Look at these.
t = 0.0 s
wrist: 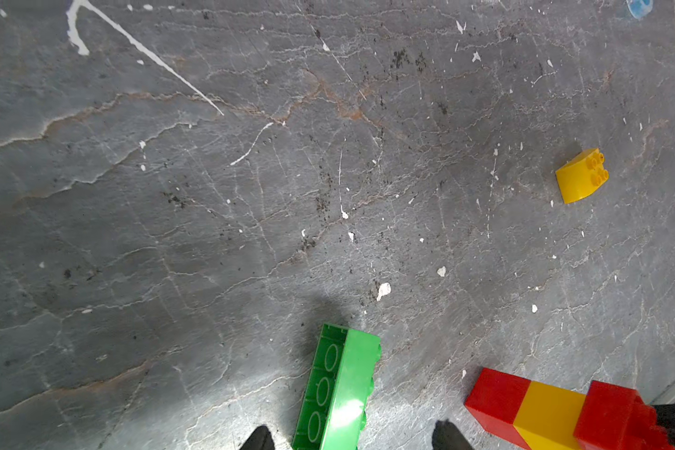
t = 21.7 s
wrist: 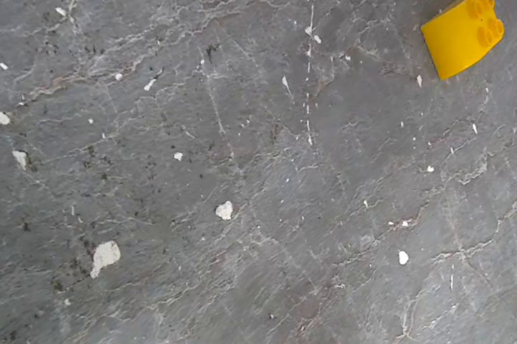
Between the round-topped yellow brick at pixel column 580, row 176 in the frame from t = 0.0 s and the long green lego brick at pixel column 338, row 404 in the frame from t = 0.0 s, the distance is 30 cm.
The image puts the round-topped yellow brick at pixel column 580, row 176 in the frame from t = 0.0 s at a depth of 29 cm.
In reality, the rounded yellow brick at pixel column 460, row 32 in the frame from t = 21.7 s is 3 cm wide.
